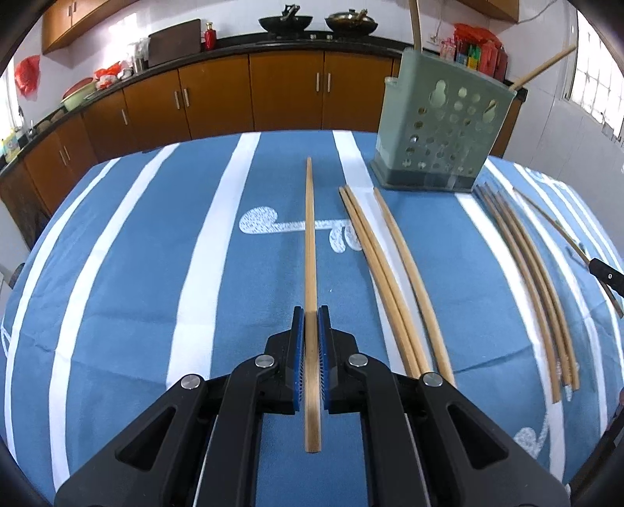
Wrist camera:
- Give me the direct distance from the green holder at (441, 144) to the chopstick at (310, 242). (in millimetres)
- roughly 165 mm
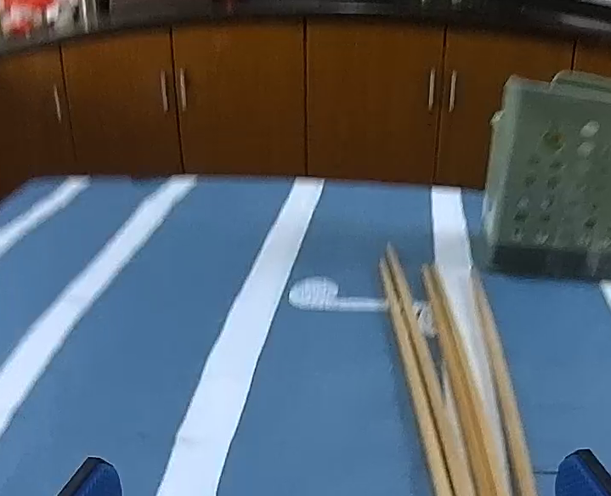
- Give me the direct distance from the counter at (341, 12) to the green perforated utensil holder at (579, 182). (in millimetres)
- roughly 1153 mm
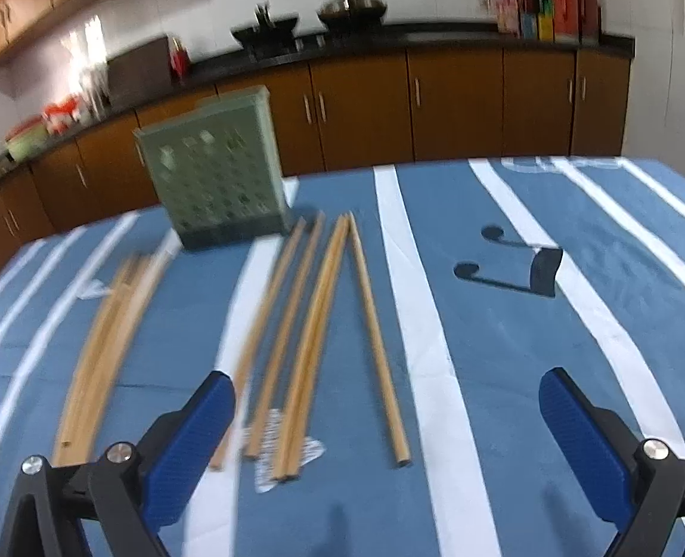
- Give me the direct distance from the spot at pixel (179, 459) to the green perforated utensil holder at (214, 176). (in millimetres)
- roughly 306 mm
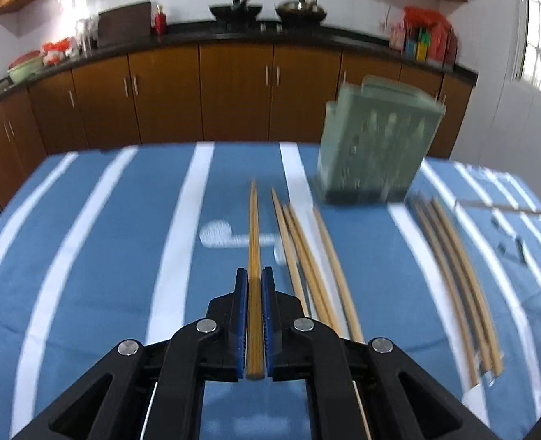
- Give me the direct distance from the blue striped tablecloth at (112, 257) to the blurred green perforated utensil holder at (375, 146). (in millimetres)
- roughly 295 mm
